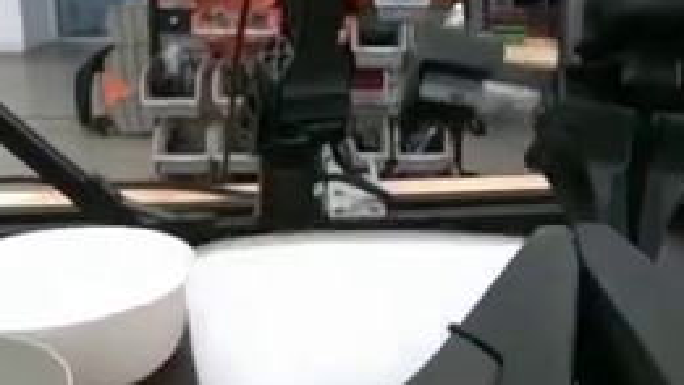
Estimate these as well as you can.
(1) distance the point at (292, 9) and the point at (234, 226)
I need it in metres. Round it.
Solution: about 0.20 metres
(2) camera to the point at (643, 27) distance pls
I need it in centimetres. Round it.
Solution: about 30 centimetres
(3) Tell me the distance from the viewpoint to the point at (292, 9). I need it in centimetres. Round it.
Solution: about 68 centimetres
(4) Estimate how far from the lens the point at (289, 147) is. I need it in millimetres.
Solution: about 749 millimetres
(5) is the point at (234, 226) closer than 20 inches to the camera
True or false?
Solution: false
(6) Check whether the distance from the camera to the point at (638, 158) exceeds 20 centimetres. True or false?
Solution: true
